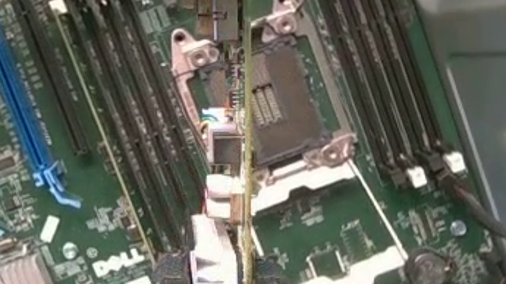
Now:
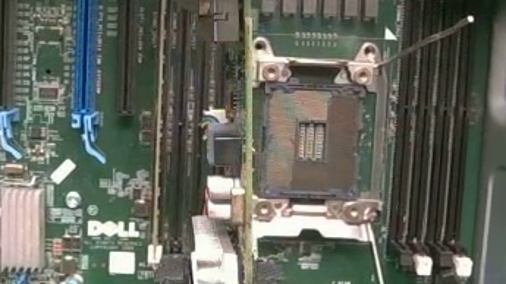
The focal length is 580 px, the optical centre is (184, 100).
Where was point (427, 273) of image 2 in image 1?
[424, 182]
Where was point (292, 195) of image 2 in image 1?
[269, 162]
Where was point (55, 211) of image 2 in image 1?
[58, 268]
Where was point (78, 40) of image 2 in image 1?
[10, 104]
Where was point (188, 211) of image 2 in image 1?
[181, 216]
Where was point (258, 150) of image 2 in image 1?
hidden
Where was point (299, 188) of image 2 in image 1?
[273, 152]
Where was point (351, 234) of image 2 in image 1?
[338, 176]
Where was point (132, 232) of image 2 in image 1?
[137, 257]
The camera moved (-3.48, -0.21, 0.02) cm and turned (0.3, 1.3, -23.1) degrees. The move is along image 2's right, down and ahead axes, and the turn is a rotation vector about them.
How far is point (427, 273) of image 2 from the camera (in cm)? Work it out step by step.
Match in image 1: (424, 182)
Lens distortion: small
Without the rotation = (424, 182) rotated by (-0.3, -1.3, 23.1) degrees = (358, 269)
Disparity in x = 358 − 427 = -69 px
Pixels from centre = 358 − 184 = 174 px
Depth = (focal length × move right − pixels from centre × move ahead) / disparity = (580 × (-3.48) − 174 × 0.02) / (-69) = (-2018.4 − 3.48) / (-69) = -2021.88 / (-69) = 29.3 cm
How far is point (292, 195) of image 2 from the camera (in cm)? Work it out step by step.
Match in image 1: (269, 162)
Lens distortion: small
Without the rotation = (269, 162) rotated by (-0.3, -1.3, 23.1) degrees = (224, 191)
Disparity in x = 224 − 292 = -68 px
Pixels from centre = 224 − 184 = 40 px
Depth = (focal length × move right − pixels from centre × move ahead) / disparity = (580 × (-3.48) − 40 × 0.02) / (-68) = (-2018.4 − 0.8) / (-68) = -2019.2 / (-68) = 29.7 cm
